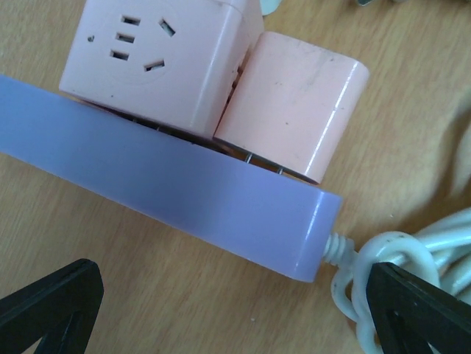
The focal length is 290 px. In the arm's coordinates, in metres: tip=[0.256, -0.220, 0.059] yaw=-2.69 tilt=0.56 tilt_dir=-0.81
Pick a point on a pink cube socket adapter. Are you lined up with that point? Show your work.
Pink cube socket adapter: at (155, 60)
Spot straight below the gripper: (255, 250)
Gap right in the picture ≈ -0.027 m
Gap up in the picture ≈ 0.073 m
Picture right, in the arm's axes = (cos(yaw), sin(yaw)) = (cos(-2.69), sin(-2.69)) = (-0.900, -0.436)
Picture up, in the arm's axes = (-sin(yaw), cos(yaw)) = (0.436, -0.900)
Move = gap right · picture right + gap up · picture up = -0.027 · (-0.900, -0.436) + 0.073 · (0.436, -0.900) = (0.056, -0.054) m
New position = tip + move = (0.256, -0.220) + (0.056, -0.054) = (0.312, -0.274) m
Length of the move = √(0.056² + (-0.054)²) = 0.078 m
Lined up (within 0.02 m)? 0.078 ≥ 0.02, so no
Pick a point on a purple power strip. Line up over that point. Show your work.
Purple power strip: at (170, 192)
Spot straight below the gripper: (255, 250)
Gap right in the picture ≈ -0.024 m
Gap up in the picture ≈ 0.028 m
Picture right, in the arm's axes = (cos(yaw), sin(yaw)) = (cos(-2.69), sin(-2.69)) = (-0.900, -0.436)
Picture up, in the arm's axes = (-sin(yaw), cos(yaw)) = (0.436, -0.900)
Move = gap right · picture right + gap up · picture up = -0.024 · (-0.900, -0.436) + 0.028 · (0.436, -0.900) = (0.034, -0.015) m
New position = tip + move = (0.256, -0.220) + (0.034, -0.015) = (0.290, -0.235) m
Length of the move = √(0.034² + (-0.015)²) = 0.037 m
Already lined up (within 0.02 m)? 0.037 ≥ 0.02, so no
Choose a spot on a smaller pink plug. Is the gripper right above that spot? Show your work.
Smaller pink plug: at (294, 103)
Spot straight below the gripper: (255, 250)
Gap right in the picture ≈ 0.019 m
Gap up in the picture ≈ 0.058 m
Picture right, in the arm's axes = (cos(yaw), sin(yaw)) = (cos(-2.69), sin(-2.69)) = (-0.900, -0.436)
Picture up, in the arm's axes = (-sin(yaw), cos(yaw)) = (0.436, -0.900)
Move = gap right · picture right + gap up · picture up = 0.019 · (-0.900, -0.436) + 0.058 · (0.436, -0.900) = (0.008, -0.060) m
New position = tip + move = (0.256, -0.220) + (0.008, -0.060) = (0.264, -0.280) m
Length of the move = √(0.008² + (-0.060)²) = 0.061 m
Lined up (within 0.02 m)? 0.061 ≥ 0.02, so no
